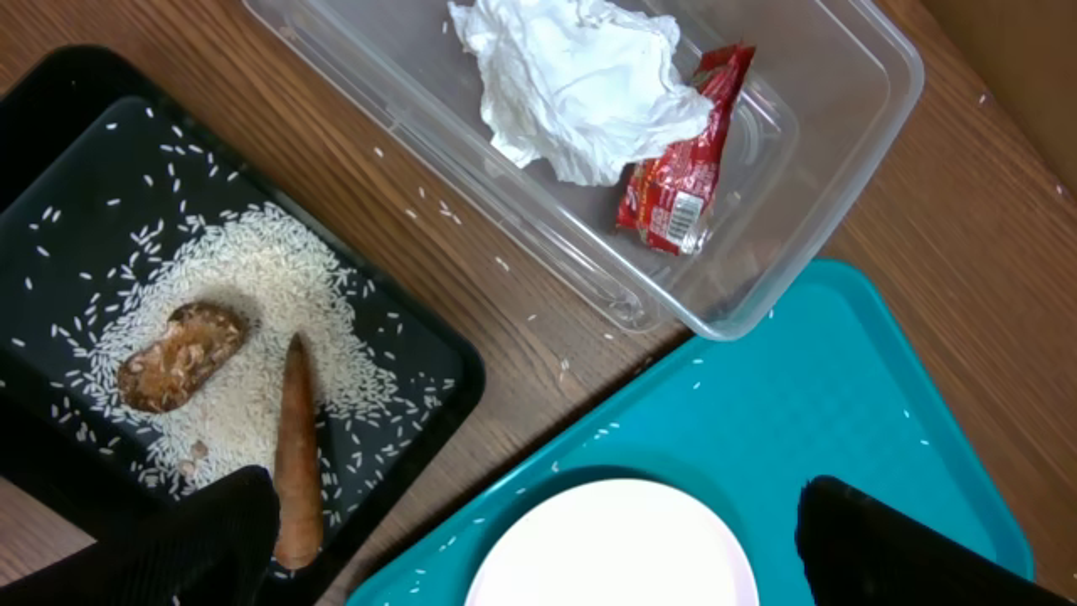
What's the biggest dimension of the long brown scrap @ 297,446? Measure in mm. approx. 125 mm
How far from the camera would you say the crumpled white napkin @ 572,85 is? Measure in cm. approx. 30.0 cm
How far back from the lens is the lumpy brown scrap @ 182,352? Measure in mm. approx. 279 mm
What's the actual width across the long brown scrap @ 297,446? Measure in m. approx. 0.021 m
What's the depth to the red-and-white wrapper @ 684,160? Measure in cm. approx. 33.1 cm
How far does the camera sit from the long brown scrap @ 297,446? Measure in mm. approx. 294 mm
